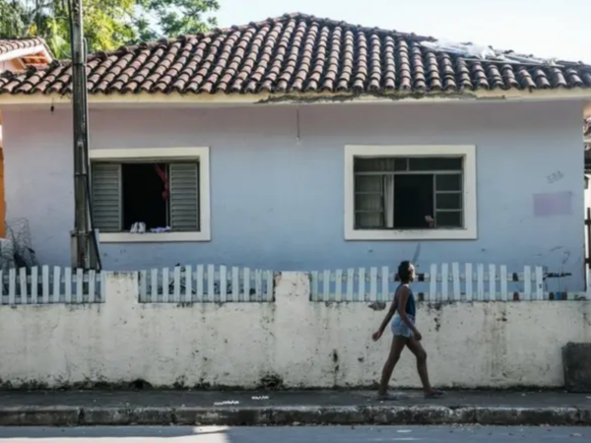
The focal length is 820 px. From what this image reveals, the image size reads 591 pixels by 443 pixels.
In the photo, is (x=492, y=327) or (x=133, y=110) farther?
(x=133, y=110)

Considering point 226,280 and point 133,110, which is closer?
point 226,280

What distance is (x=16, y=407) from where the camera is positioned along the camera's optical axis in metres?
8.64

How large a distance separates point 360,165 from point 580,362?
3.96m

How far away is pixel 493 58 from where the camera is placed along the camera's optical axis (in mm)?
11662

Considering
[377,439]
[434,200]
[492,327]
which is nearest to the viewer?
[377,439]

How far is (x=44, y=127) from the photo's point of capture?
1156 cm

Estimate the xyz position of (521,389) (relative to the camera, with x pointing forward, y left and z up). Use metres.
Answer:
(9.41, -2.61, -1.94)

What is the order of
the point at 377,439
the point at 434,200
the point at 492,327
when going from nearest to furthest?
1. the point at 377,439
2. the point at 492,327
3. the point at 434,200

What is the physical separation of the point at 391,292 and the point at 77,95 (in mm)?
4415

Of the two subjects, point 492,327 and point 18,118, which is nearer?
point 492,327

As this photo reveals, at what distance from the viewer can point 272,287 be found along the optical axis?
9573mm

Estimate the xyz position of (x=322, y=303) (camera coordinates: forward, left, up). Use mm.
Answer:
(9466, -314, -953)

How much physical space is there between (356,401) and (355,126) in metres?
4.04

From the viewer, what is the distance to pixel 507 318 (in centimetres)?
940

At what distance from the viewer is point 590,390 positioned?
9.21m

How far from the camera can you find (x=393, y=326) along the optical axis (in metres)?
8.80

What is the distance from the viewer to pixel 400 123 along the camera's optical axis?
1121 centimetres

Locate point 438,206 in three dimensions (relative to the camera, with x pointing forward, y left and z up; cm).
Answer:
(1133, -199, 21)

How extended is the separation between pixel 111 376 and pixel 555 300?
17.1 ft

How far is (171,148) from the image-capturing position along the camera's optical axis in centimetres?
1135

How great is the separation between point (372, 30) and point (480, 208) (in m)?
4.20

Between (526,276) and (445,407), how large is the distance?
2000mm
